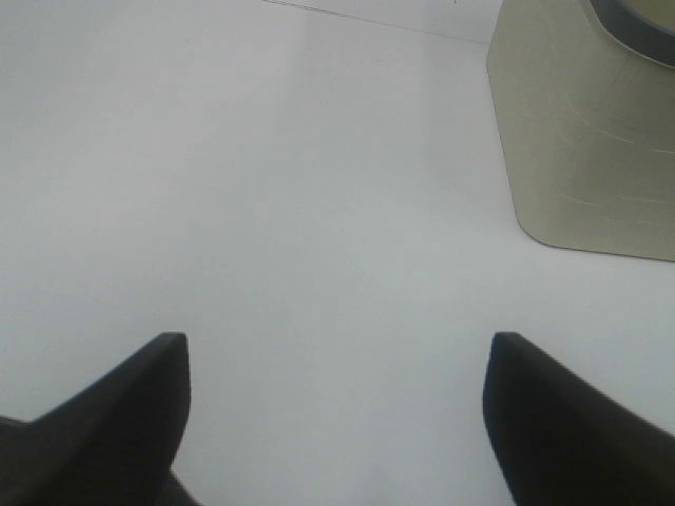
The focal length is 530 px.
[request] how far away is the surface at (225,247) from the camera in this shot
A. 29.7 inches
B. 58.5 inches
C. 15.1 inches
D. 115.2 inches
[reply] C
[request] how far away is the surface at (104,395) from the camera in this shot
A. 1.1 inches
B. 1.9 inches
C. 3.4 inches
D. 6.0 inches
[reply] C
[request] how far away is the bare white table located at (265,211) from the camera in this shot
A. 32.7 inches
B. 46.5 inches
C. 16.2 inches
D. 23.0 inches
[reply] C
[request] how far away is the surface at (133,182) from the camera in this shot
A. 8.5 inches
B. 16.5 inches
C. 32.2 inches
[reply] B
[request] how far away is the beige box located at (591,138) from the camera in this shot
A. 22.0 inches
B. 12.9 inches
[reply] B
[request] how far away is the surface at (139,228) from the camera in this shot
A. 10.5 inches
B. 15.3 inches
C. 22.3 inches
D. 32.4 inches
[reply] B
